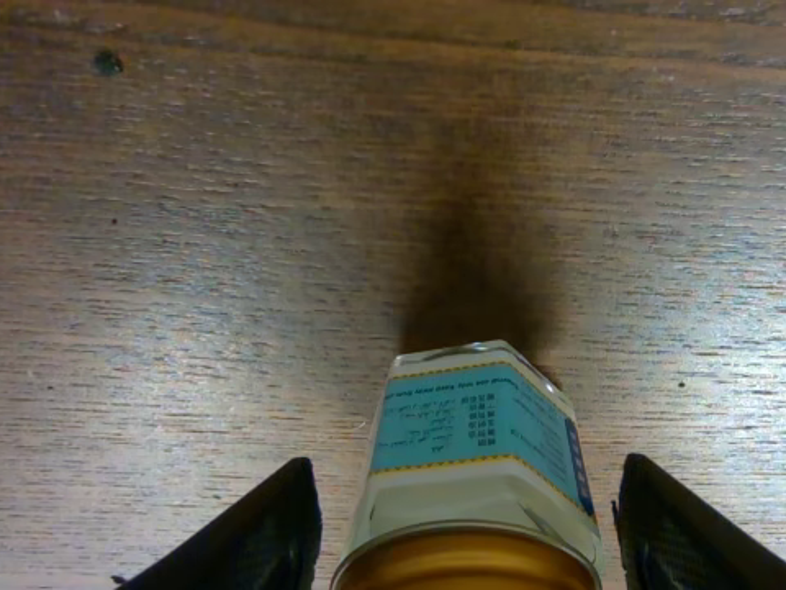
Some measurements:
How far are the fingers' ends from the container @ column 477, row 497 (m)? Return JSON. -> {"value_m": 0.021}
